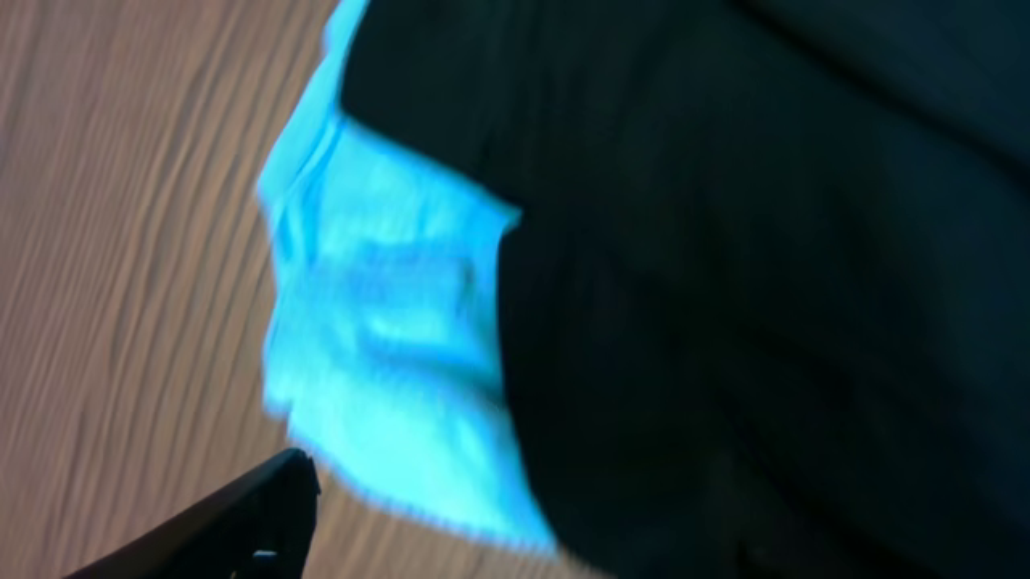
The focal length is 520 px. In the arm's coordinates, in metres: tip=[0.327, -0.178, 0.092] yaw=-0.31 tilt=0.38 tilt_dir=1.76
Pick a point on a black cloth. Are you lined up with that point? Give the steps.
Black cloth: pixel (757, 153)
Spot straight below the gripper: (560, 360)
Gap right in the image ≈ 0.062 m
Gap up in the image ≈ 0.071 m
Image right, in the arm's axes = (cos(yaw), sin(yaw)) = (cos(-0.31), sin(-0.31)) = (0.952, -0.305)
Image up, in the arm's axes = (-sin(yaw), cos(yaw)) = (0.305, 0.952)
Move = gap right × image right + gap up × image up = 0.062 × (0.952, -0.305) + 0.071 × (0.305, 0.952) = (0.081, 0.049) m
Target = tip + move = (0.327, -0.178) + (0.081, 0.049) = (0.408, -0.129) m
Length of the move = √(0.081² + 0.049²) = 0.095 m
Lined up (within 0.02 m)? 0.095 ≥ 0.02, so no
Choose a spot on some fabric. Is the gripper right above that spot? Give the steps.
Fabric: pixel (380, 346)
Spot straight below the gripper: (560, 360)
Gap right in the image ≈ -0.070 m
Gap up in the image ≈ 0.002 m
Image right, in the arm's axes = (cos(yaw), sin(yaw)) = (cos(-0.31), sin(-0.31)) = (0.952, -0.305)
Image up, in the arm's axes = (-sin(yaw), cos(yaw)) = (0.305, 0.952)
Move = gap right × image right + gap up × image up = -0.070 × (0.952, -0.305) + 0.002 × (0.305, 0.952) = (-0.066, 0.023) m
Target = tip + move = (0.327, -0.178) + (-0.066, 0.023) = (0.261, -0.155) m
Length of the move = √((-0.066)² + 0.023²) = 0.070 m
Lined up (within 0.02 m)? 0.070 ≥ 0.02, so no
